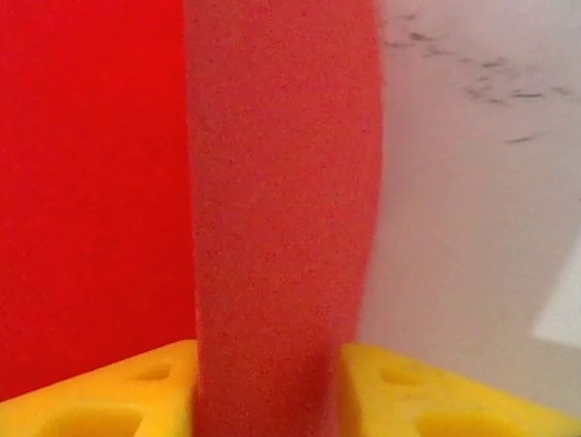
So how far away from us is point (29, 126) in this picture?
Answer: 11.6 cm
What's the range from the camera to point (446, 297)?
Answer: 10.3 cm
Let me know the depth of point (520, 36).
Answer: 9.8 cm
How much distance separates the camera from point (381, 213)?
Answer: 11.0 cm
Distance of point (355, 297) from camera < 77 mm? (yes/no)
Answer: no
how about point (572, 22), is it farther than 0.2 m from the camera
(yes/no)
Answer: no
